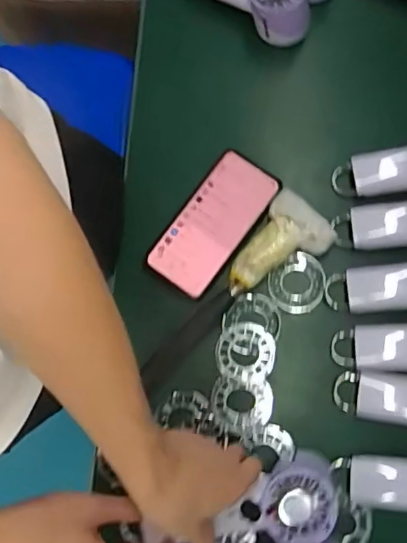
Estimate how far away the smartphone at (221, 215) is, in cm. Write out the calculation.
Opposite edges: (256, 165), (167, 281)
Physical size across the line of sight ~ 15.4 cm
Size in the image = sqrt((256 - 167)**2 + (281 - 165)**2) = 146 px
Focal length ~ 550 px
Distance from the camera = focal length * physical size / size in the image = 550 * 15.4 / 146 = 58.0 cm
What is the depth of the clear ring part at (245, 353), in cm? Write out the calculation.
Opposite edges: (247, 322), (247, 382)
Physical size across the line of sight ~ 6.0 cm
Size in the image = 382 - 322 = 60 px
Distance from the camera = focal length * physical size / size in the image = 550 * 6.0 / 60 = 55.0 cm
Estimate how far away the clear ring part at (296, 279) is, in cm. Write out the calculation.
Opposite edges: (274, 303), (321, 264)
Physical size across the line of sight ~ 6.3 cm
Size in the image = sqrt((321 - 274)**2 + (303 - 264)**2) = 61 px
Distance from the camera = focal length * physical size / size in the image = 550 * 6.3 / 61 = 56.8 cm
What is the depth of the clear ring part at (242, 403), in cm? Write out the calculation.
Opposite edges: (211, 402), (274, 402)
Physical size across the line of sight ~ 6.2 cm
Size in the image = 274 - 211 = 63 px
Distance from the camera = focal length * physical size / size in the image = 550 * 6.2 / 63 = 54.1 cm
